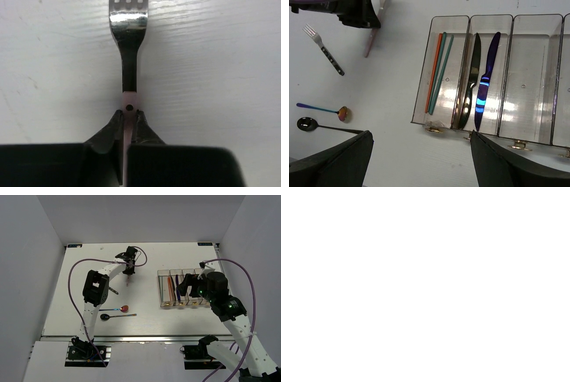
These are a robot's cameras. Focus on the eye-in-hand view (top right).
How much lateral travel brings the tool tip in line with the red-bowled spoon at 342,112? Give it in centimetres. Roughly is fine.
Left 21 centimetres
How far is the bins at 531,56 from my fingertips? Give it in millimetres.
333 millimetres
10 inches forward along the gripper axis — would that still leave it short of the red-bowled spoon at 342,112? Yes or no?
No
